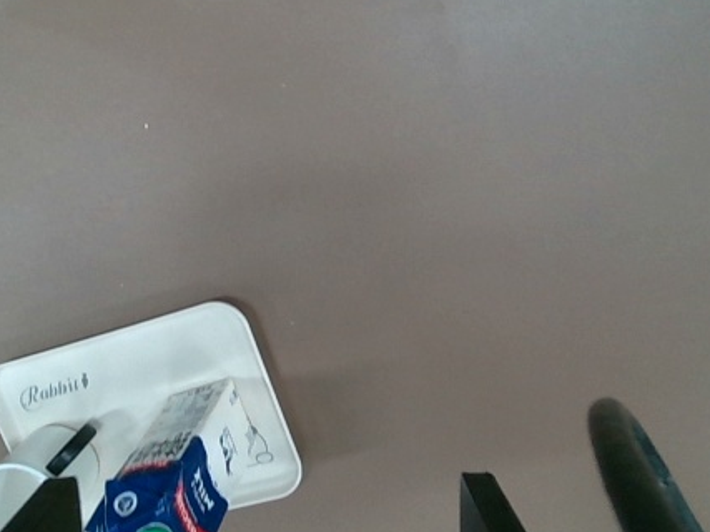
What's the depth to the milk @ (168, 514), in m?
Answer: 0.466
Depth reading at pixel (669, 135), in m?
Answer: 0.554
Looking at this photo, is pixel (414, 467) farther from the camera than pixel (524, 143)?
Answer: yes
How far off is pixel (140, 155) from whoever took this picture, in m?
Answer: 0.590
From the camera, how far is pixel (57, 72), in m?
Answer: 0.575
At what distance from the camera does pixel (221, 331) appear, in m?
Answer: 0.626
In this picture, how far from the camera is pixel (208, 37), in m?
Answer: 0.558
